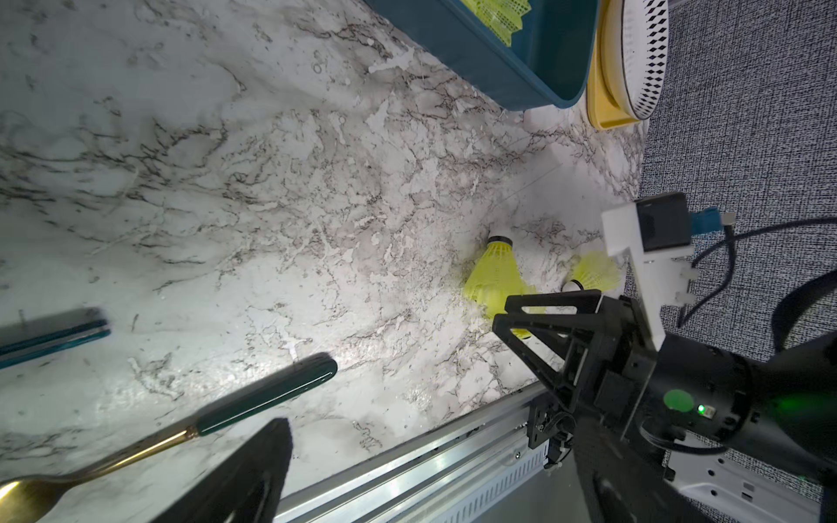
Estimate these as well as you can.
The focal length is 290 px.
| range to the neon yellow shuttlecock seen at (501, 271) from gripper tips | 8.0 inches |
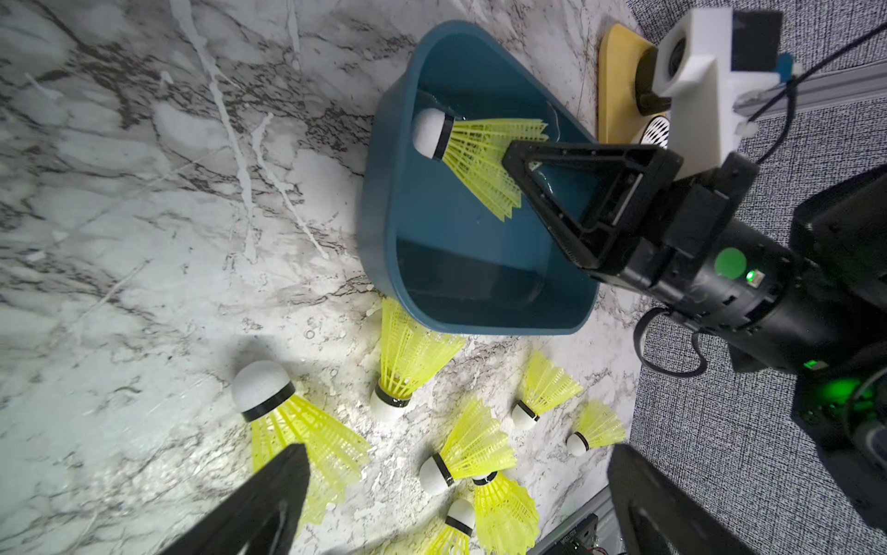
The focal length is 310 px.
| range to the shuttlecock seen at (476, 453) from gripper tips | 7.1 inches |
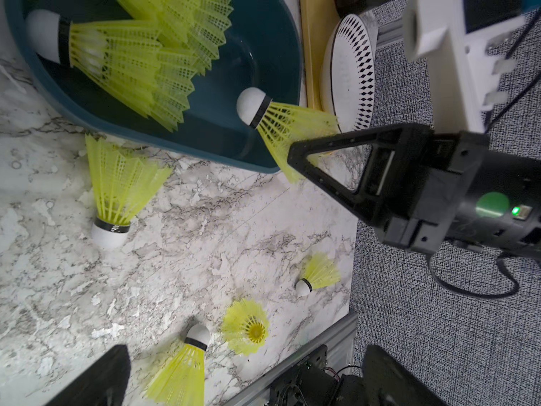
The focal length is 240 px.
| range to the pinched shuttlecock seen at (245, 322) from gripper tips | 9.7 inches |
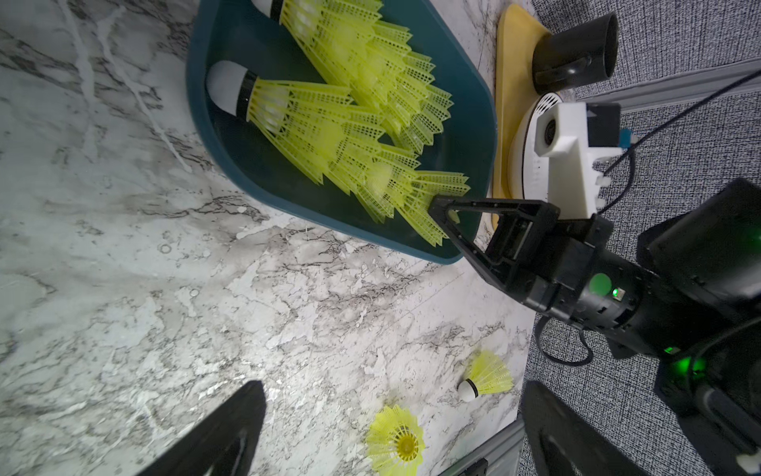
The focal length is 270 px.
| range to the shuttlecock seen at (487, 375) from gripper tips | 14.5 inches |
